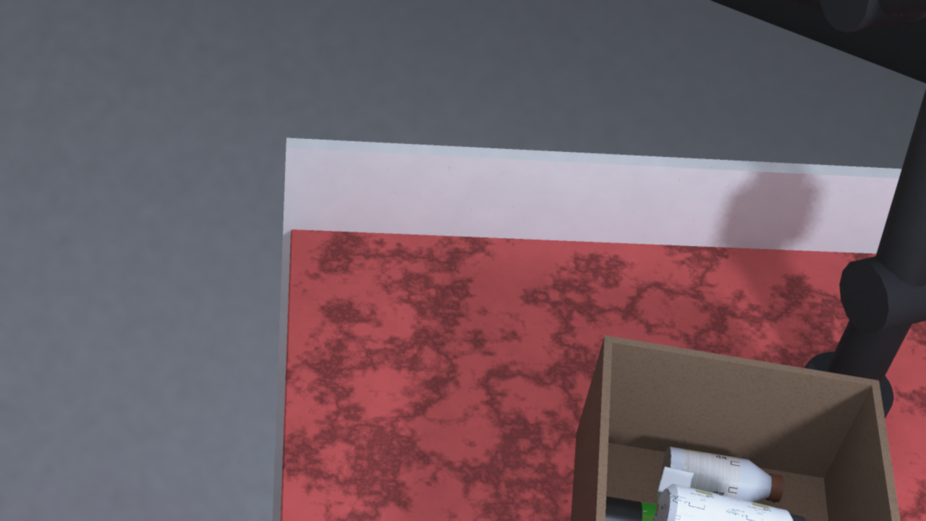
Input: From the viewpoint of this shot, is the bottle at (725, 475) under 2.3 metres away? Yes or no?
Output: Yes
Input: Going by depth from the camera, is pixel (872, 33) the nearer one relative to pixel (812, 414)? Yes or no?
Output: No
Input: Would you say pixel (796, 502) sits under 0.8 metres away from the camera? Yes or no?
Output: No
